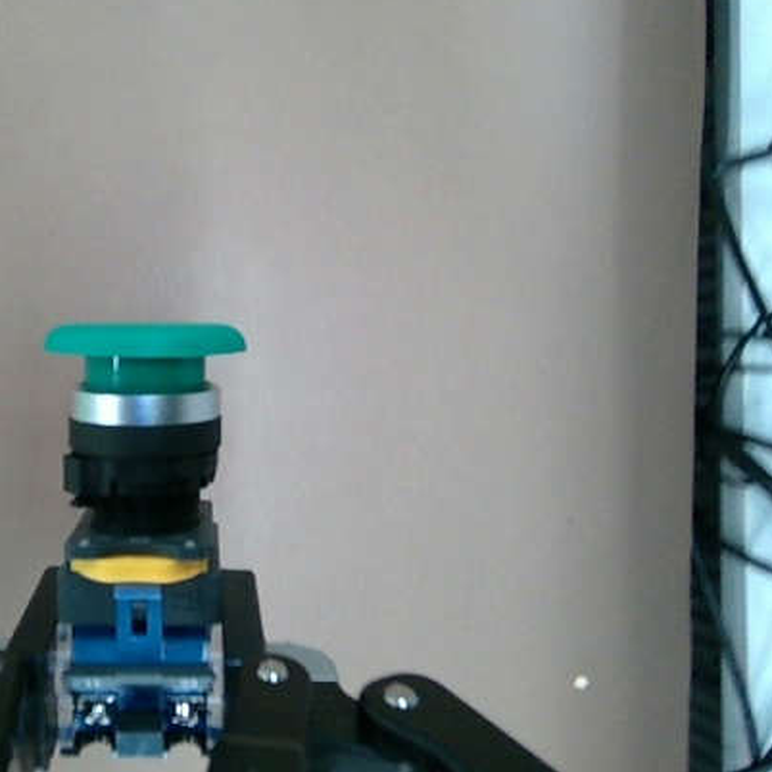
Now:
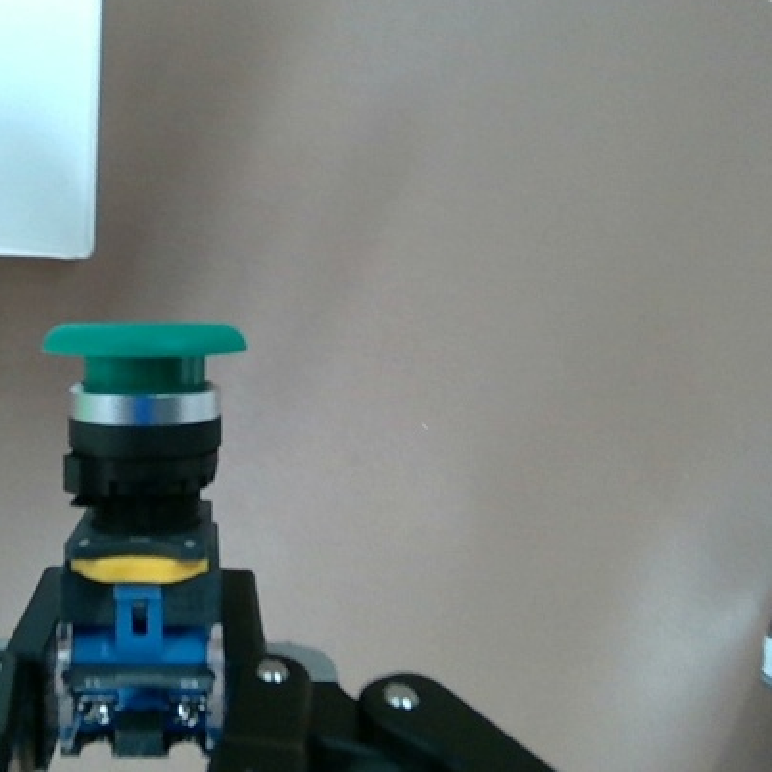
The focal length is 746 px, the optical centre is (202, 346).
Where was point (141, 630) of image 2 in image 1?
moved
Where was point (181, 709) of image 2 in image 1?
moved
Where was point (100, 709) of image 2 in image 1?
moved
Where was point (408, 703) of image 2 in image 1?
on the gripper
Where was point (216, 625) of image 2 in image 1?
on the gripper
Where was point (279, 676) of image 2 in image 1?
on the gripper
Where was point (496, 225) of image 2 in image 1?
out of view
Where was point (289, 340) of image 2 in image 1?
out of view
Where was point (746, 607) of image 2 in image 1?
out of view
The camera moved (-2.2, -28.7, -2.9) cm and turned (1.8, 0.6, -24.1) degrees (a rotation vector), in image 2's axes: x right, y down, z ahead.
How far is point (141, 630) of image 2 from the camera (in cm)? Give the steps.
Match in image 1: it moved, so can't triangulate
Depth by eye ≈ 12.9 cm
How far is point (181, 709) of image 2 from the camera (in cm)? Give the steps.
Match in image 1: it moved, so can't triangulate
Depth by eye ≈ 12.6 cm
